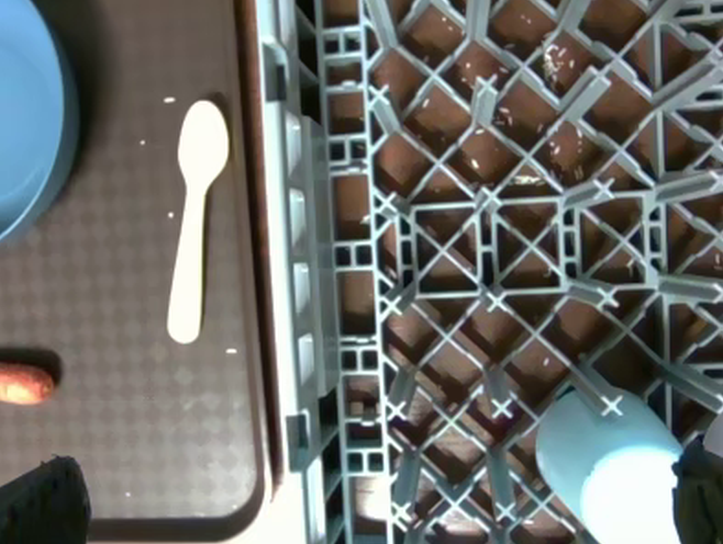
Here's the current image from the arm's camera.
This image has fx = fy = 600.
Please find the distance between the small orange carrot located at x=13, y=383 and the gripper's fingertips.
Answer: The fingertips are 40.1 cm from the small orange carrot located at x=13, y=383.
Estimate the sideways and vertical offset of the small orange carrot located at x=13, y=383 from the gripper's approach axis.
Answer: To center the small orange carrot located at x=13, y=383 on the tool axis, the gripper moves 24.8 cm left and 16.0 cm down.
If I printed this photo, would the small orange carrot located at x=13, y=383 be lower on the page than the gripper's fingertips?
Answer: No.
